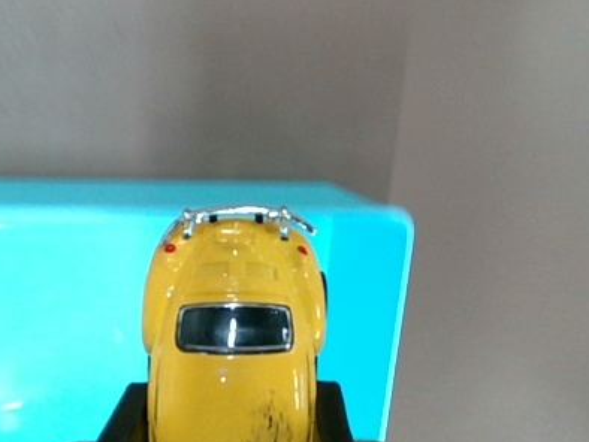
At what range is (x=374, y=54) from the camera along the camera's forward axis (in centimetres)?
39.0

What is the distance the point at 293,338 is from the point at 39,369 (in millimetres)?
316

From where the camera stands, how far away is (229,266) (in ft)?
0.444

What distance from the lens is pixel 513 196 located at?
0.456 meters

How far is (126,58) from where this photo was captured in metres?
0.345

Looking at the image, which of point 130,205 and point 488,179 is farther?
point 488,179

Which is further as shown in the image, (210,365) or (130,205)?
(130,205)

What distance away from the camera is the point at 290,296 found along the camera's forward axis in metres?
0.135

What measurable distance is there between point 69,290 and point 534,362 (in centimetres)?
38.9

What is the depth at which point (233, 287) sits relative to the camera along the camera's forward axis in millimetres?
131

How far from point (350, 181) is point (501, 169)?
12.2 cm

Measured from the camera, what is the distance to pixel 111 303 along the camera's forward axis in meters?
0.386

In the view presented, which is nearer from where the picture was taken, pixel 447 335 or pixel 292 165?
pixel 292 165

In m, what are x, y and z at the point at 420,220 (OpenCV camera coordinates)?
(0.094, -0.001, 0.440)

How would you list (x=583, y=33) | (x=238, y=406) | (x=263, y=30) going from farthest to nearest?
(x=583, y=33) > (x=263, y=30) > (x=238, y=406)

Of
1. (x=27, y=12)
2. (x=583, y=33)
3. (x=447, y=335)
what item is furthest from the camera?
(x=447, y=335)

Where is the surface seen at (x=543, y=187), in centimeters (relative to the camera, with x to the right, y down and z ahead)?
(19.5, -2.7, 46.2)

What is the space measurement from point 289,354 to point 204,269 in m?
0.027

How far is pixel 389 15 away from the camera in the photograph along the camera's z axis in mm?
385

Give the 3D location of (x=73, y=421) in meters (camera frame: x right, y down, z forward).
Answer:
(-0.155, 0.141, 0.404)

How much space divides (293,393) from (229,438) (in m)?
0.017

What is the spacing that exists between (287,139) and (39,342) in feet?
0.701

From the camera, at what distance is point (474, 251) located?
1.517 feet
